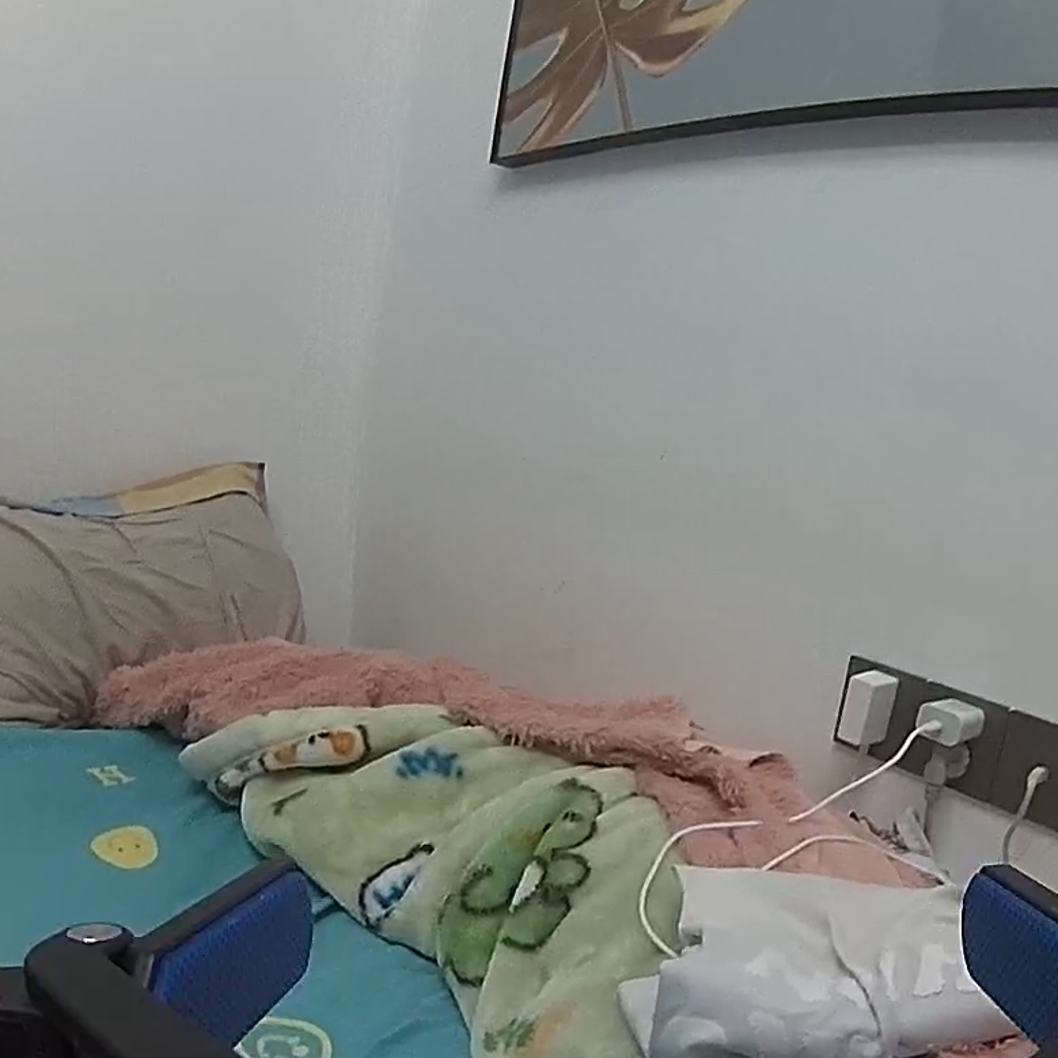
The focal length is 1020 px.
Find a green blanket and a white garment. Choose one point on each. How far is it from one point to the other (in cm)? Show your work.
Green blanket: pixel (505, 863), depth ~ 78.3 cm
White garment: pixel (807, 974), depth ~ 49.8 cm
Offset across the image ~ 19.4 cm
Depth offset = 78.3 - 49.8 = 28.5 cm
Straight-line distance = sqrt(offset across the image**2 + depth offset**2) = sqrt(19.4**2 + 28.5**2) = 34.5 cm
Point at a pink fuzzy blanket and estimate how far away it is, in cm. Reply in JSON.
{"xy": [181, 691], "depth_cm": 110.3}
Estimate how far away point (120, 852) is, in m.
0.857
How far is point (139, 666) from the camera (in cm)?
116.6
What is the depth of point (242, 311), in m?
1.392
